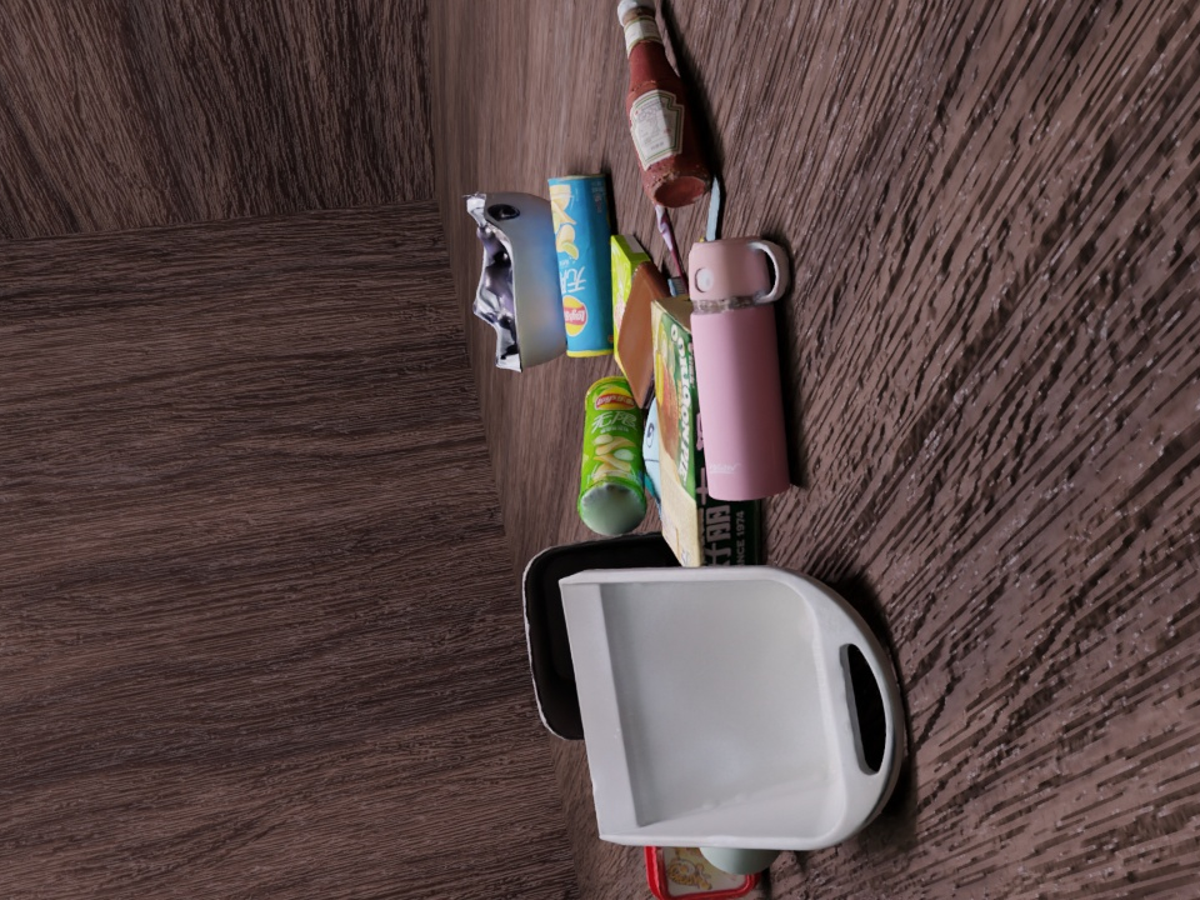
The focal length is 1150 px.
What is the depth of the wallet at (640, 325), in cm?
117.9
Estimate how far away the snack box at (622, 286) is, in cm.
127.9
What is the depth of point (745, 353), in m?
0.846
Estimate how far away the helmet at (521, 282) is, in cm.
149.5
